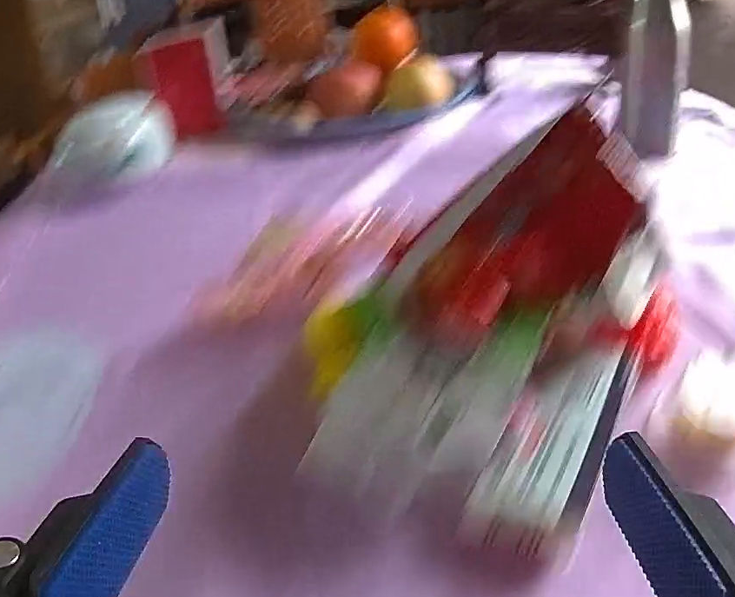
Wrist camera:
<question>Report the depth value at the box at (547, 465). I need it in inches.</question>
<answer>7.0in</answer>
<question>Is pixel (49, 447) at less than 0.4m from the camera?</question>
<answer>yes</answer>
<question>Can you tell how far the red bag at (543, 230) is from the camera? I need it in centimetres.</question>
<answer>18.0cm</answer>
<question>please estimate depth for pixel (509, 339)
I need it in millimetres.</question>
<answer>183mm</answer>
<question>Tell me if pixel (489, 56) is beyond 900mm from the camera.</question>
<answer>no</answer>
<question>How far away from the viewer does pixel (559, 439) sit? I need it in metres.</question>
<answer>0.187m</answer>
